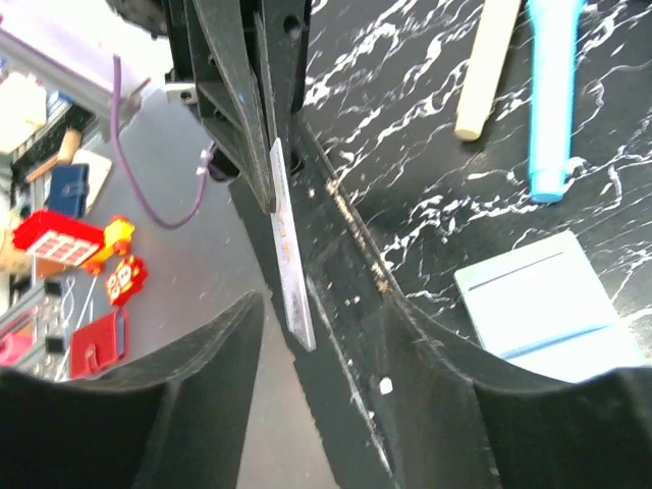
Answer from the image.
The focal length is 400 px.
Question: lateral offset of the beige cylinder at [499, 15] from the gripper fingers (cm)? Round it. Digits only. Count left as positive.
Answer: -18

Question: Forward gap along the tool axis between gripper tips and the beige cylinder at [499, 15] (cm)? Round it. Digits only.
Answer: 36

